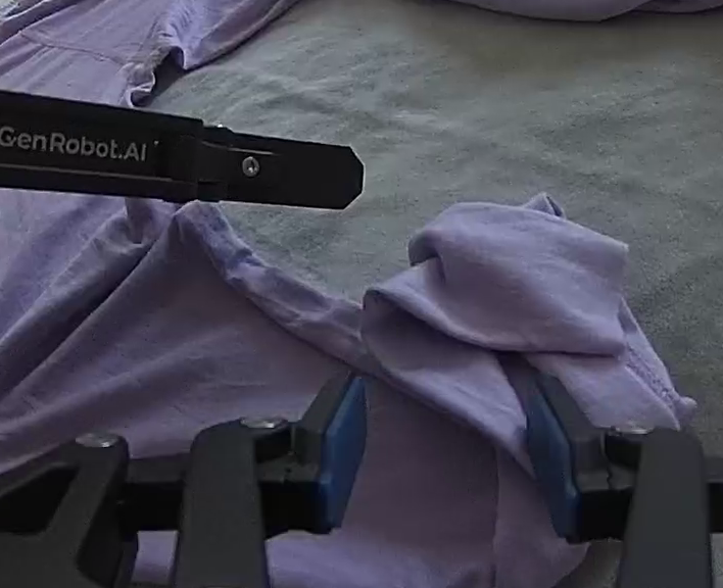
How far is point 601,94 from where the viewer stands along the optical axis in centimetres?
24.9

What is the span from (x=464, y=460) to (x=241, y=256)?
11.3 centimetres

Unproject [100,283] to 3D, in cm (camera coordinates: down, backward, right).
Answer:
(-0.2, -26.3, -9.4)

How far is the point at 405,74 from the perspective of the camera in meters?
0.293

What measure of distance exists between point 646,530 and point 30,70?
44.3cm

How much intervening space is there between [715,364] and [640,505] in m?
0.116

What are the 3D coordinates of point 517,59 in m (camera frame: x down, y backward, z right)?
(-0.089, -0.277, 0.059)

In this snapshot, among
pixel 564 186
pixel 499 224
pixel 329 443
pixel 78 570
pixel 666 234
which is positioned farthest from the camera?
pixel 564 186

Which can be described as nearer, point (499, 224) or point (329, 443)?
point (329, 443)

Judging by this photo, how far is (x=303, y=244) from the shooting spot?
25.6 cm

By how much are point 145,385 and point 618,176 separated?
16.3cm

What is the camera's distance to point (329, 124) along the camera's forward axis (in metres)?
0.288

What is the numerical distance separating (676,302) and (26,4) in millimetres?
467

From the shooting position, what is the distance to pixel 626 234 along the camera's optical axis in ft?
0.691

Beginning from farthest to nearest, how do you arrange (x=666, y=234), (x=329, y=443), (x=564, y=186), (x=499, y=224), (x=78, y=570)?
(x=564, y=186) → (x=666, y=234) → (x=499, y=224) → (x=329, y=443) → (x=78, y=570)

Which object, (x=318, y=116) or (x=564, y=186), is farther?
(x=318, y=116)

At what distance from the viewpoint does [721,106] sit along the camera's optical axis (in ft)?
0.744

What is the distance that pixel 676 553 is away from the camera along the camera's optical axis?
0.065 m

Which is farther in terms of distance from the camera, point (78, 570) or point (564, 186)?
point (564, 186)

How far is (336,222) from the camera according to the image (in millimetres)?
257

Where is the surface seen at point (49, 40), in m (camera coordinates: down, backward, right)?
(-0.152, -0.429, -0.199)

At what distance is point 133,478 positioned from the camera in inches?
3.59

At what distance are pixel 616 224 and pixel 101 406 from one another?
0.561 ft
